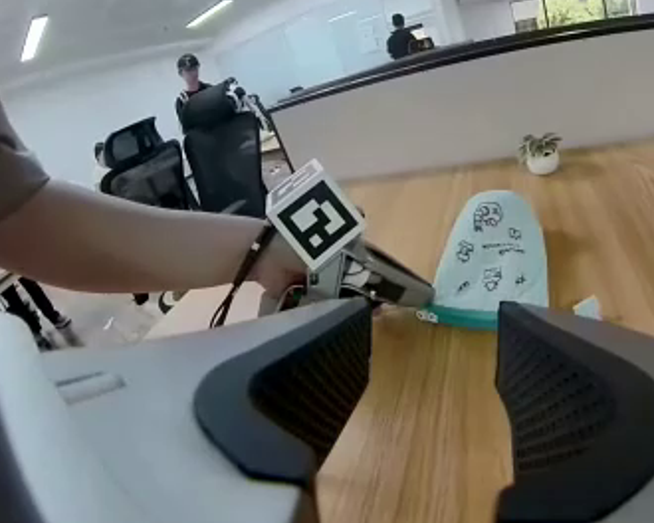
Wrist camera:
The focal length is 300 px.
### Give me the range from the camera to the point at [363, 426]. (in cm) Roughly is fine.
29 cm.

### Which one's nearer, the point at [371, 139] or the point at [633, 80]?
The point at [633, 80].

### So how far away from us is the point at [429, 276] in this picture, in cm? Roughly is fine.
40 cm.

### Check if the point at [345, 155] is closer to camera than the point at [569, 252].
Nope.

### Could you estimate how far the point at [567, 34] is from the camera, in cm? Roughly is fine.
32 cm.

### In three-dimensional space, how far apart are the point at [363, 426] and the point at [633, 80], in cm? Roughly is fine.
74 cm.

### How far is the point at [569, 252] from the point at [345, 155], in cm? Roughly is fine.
60 cm.

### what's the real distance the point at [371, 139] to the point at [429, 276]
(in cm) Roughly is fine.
44 cm.

